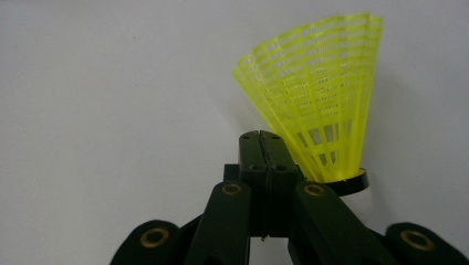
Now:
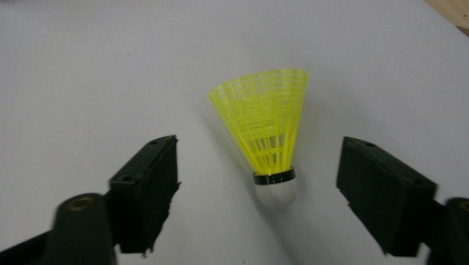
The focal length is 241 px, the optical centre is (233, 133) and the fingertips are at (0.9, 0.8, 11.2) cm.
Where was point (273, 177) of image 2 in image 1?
[336, 186]
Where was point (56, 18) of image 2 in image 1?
[56, 5]
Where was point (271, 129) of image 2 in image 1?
[331, 114]
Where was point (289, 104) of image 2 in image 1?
[358, 72]
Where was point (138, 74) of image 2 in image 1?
[148, 60]
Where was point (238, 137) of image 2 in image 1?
[279, 129]
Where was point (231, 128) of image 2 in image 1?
[269, 118]
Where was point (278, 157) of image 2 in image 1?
[343, 154]
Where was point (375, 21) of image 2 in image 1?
out of view
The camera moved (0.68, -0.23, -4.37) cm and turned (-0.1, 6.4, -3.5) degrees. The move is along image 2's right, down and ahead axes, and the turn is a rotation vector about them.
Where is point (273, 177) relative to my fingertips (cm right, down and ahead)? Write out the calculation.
In image 1: (336, 186)
Lens distortion: small
With the camera's turn undone = (336, 186) rotated by (0.1, -6.4, 3.5) degrees = (302, 189)
Parallax in x = 302 - 273 = 29 px
Pixels from centre = 302 - 233 = 69 px
Depth = (focal length · move right - pixels from centre · move ahead) / parallax = (241 · 0.68 - 69 · (-4.37)) / 29 = (163.88 - (-301.53)) / 29 = 465.41 / 29 = 16.0 cm
Right of the camera = (x - centre x) · depth / focal length = (273 - 233) · 16.0 / 241 = 2.7 cm
Down from the camera = (y - centre y) · depth / focal length = (177 - 133) · 16.0 / 241 = 2.9 cm
From the fingertips = (right, down, depth) - fingertips = (2.7, 2.9, 16.0) - (0.9, 0.8, 11.2) = (1.8, 2.1, 4.8) cm
Would closing now pinch that exact spot? no
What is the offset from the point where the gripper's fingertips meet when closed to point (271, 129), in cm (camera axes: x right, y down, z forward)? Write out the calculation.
In image 1: (331, 114)
Lens distortion: small
With the camera's turn undone = (331, 114) rotated by (0.1, -6.4, 3.5) degrees = (302, 119)
Parallax in x = 302 - 271 = 31 px
Pixels from centre = 302 - 233 = 69 px
Depth = (focal length · move right - pixels from centre · move ahead) / parallax = (241 · 0.68 - 69 · (-4.37)) / 31 = (163.88 - (-301.53)) / 31 = 465.41 / 31 = 15.0 cm
Right of the camera = (x - centre x) · depth / focal length = (271 - 233) · 15.0 / 241 = 2.4 cm
Down from the camera = (y - centre y) · depth / focal length = (129 - 133) · 15.0 / 241 = -0.2 cm
From the fingertips = (right, down, depth) - fingertips = (2.4, -0.2, 15.0) - (0.9, 0.8, 11.2) = (1.5, -1.0, 3.8) cm
Would closing now pinch that exact spot? no
